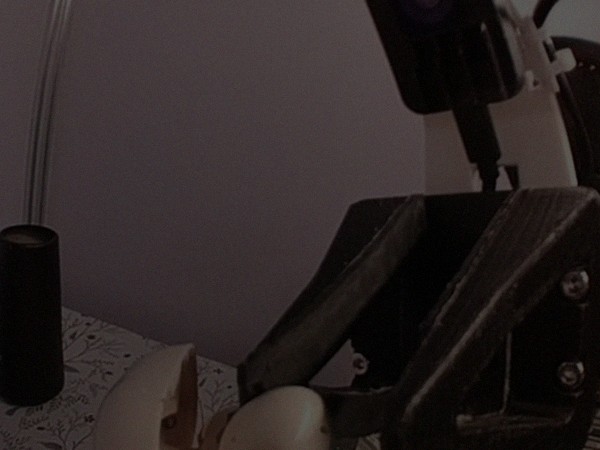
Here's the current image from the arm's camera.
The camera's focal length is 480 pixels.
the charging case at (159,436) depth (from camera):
6.2 centimetres
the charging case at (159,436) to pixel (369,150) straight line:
63.3 centimetres
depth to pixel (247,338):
75.9 centimetres
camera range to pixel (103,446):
6.2 centimetres
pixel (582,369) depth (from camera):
9.6 centimetres
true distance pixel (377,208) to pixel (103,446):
9.3 centimetres
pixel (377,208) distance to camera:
13.1 centimetres
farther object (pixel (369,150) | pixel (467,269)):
Pixel (369,150)
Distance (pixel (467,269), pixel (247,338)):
70.4 centimetres
